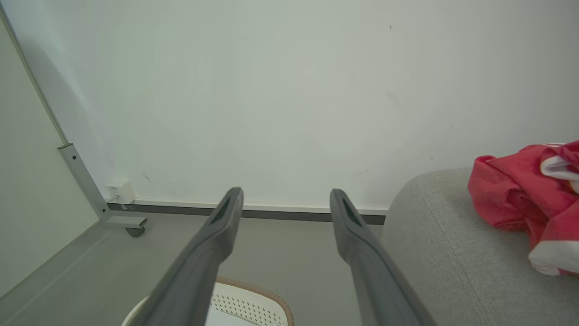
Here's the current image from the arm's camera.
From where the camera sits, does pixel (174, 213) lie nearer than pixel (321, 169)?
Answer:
no
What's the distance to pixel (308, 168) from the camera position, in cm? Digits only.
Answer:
72.9
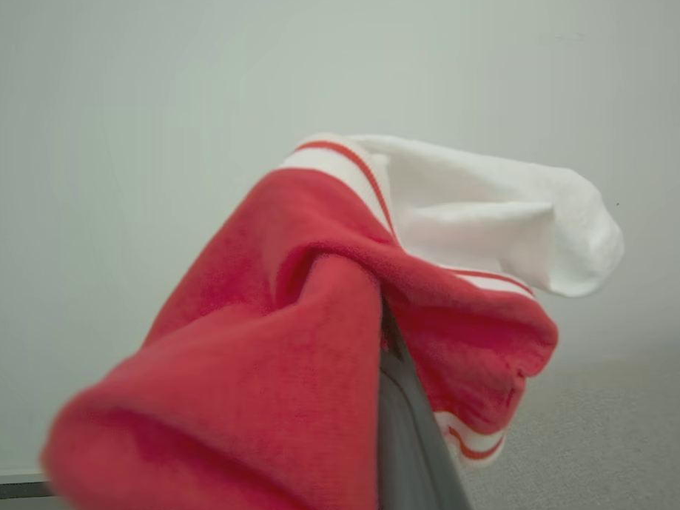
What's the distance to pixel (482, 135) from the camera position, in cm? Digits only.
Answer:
62.9
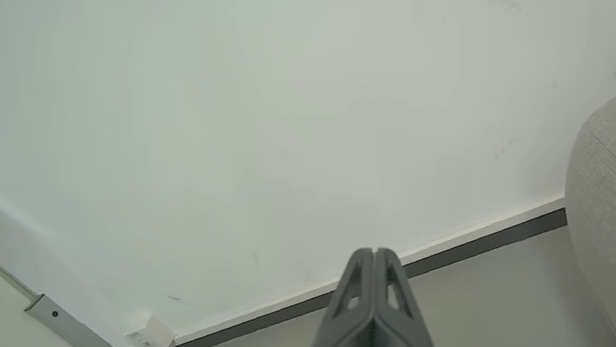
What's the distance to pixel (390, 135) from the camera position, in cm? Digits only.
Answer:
66.3
